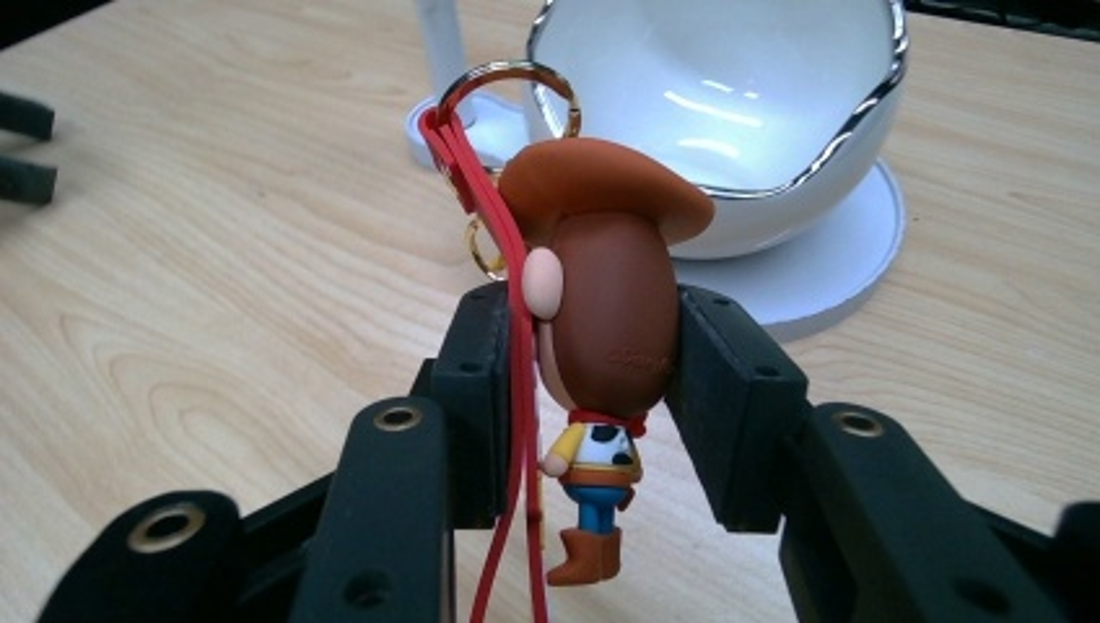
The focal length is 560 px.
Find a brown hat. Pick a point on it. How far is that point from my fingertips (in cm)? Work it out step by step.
Where the fingertips would meet: at (589, 330), depth ≈ 11.0 cm
Brown hat: at (572, 175), depth ≈ 9.0 cm
Ahead = object depth - fingertip depth = 9.0 - 11.0 = -2.0 cm
Right of the fingertips ≈ -0.4 cm
Down from the fingertips ≈ -2.6 cm
Total distance = sqrt(ahead^2 + right^2 + down^2) = sqrt((-2.0)^2 + (-0.4)^2 + (-2.6)^2) = 3.3 cm
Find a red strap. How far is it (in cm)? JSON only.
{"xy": [507, 237], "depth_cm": 9.7}
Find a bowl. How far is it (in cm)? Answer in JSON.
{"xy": [743, 86], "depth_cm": 25.8}
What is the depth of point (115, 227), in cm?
29.9
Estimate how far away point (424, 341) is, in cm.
23.7
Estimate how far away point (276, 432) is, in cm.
21.6
